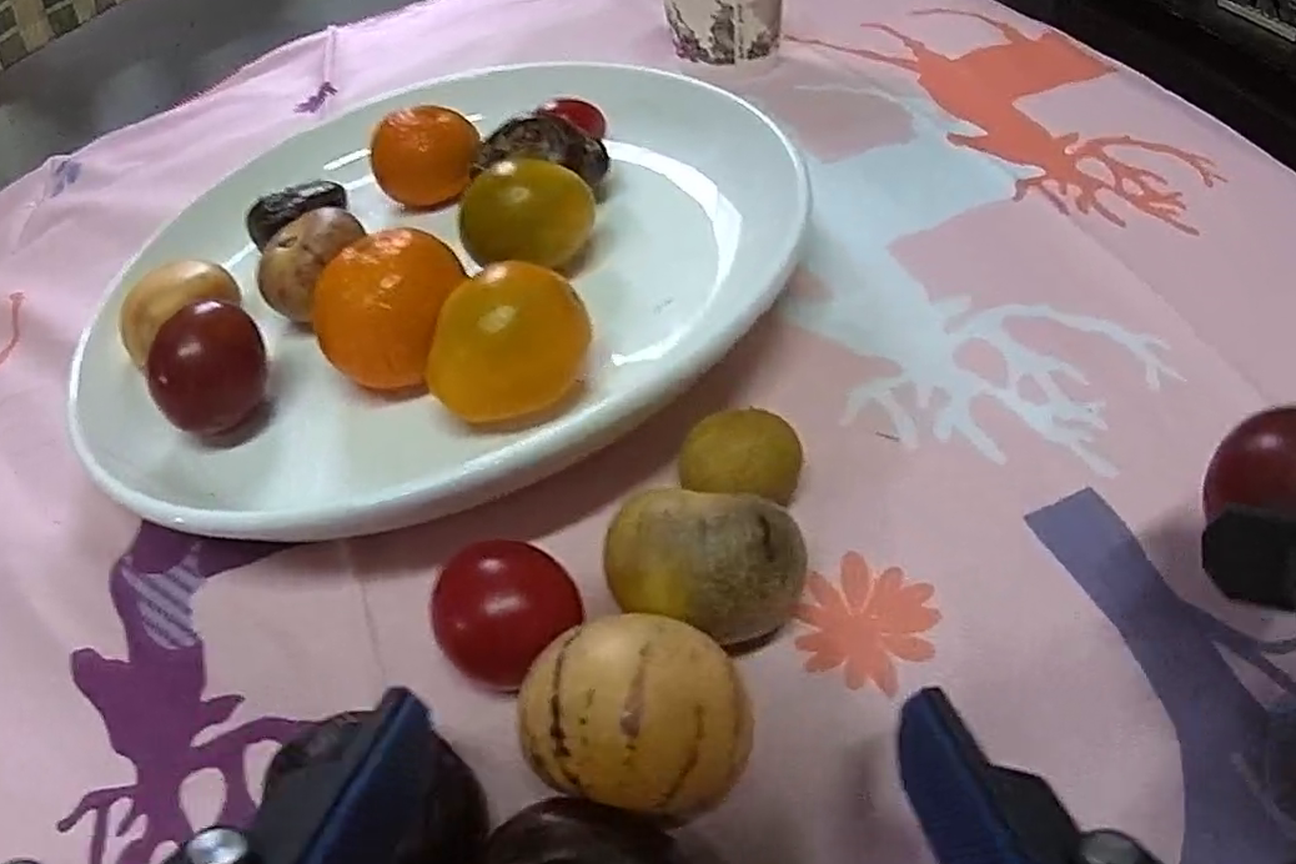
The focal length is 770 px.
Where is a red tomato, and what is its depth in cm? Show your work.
Location: (507, 611)
Opposite edges: (449, 660), (549, 554)
Apparent size = sqrt((549 - 449)^2 + (660 - 554)^2) = 146 px
Actual size ≈ 2.9 cm
Distance = focal length * actual size / apparent size = 770 * 2.9 / 146 = 15.3 cm
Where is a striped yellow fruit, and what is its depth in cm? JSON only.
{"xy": [634, 714], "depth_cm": 11.5}
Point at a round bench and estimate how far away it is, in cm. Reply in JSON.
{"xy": [1225, 302], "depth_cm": 20.6}
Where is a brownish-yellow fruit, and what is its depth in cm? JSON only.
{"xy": [707, 564], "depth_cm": 13.8}
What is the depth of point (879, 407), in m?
0.199
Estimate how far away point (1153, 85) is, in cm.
30.4
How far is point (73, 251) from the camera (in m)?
0.314
